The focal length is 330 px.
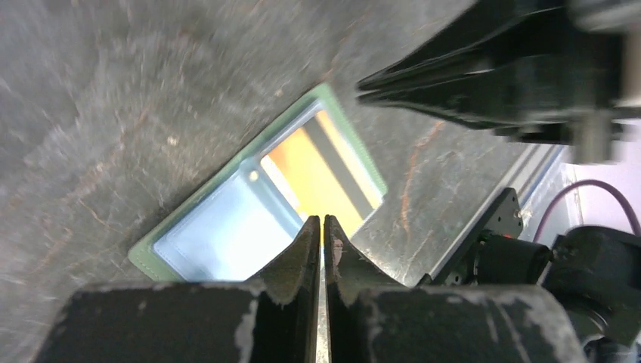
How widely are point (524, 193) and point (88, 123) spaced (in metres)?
0.475

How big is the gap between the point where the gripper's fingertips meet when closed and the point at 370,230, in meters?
0.129

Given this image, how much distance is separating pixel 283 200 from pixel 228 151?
0.045 m

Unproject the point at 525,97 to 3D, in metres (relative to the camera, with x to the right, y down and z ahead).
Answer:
(0.074, -0.031, 0.119)

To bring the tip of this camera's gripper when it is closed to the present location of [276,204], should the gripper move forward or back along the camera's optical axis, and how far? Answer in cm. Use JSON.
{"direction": "forward", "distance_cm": 5.7}

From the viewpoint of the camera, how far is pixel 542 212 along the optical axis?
47.0cm

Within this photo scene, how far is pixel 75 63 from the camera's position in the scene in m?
0.149

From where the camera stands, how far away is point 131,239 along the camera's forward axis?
168mm

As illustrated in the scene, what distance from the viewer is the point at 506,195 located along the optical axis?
1.287ft

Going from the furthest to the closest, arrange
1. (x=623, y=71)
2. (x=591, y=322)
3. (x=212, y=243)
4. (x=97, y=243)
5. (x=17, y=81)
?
(x=591, y=322), (x=212, y=243), (x=97, y=243), (x=17, y=81), (x=623, y=71)

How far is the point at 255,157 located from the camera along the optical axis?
0.646 ft

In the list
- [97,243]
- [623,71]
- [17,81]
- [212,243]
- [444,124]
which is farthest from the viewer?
[444,124]

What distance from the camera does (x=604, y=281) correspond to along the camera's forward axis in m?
0.250

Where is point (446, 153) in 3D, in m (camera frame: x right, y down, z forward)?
(0.120, -0.029, 0.326)

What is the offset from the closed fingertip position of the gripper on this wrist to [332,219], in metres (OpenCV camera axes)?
(0.005, -0.003, -0.012)

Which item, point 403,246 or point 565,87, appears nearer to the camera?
point 565,87

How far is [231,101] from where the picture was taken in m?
0.194

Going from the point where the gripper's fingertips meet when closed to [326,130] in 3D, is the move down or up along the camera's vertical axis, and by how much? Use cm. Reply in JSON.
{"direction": "up", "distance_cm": 5.4}

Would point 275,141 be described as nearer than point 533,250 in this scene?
Yes

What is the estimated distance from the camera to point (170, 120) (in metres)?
0.175

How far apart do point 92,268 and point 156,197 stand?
4.5 cm

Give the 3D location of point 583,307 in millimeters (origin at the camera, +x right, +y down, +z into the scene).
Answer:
(203, 98, 255)

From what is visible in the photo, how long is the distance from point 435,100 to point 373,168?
11.2 cm

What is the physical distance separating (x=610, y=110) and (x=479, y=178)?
0.264 meters

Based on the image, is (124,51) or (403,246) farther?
(403,246)

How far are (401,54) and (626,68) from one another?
0.186 meters

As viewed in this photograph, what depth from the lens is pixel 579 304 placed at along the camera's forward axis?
10.10 inches
